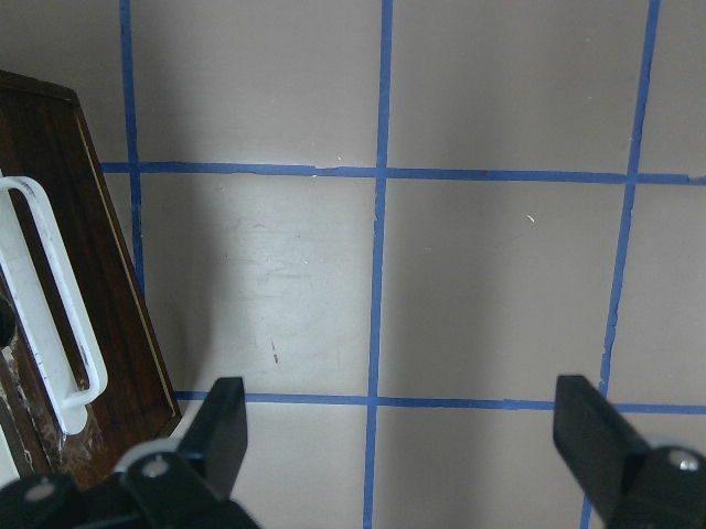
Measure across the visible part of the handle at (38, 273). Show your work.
Physical span ≈ 17.9 cm
Endpoints: (5, 176), (86, 415)
Span in pixels = √((86 − 5)² + (415 − 176)²) = 252 px
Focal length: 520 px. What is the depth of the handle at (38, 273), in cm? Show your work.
Distance = focal length × physical span / span in pixels = 520 × 17.9 / 252 = 36.9 cm
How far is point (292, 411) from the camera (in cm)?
54.8
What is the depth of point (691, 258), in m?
0.506
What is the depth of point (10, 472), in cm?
32.2
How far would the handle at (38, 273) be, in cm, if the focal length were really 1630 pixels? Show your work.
Distance = focal length × physical span / span in pixels = 1630 × 17.9 / 252 = 115.8 cm
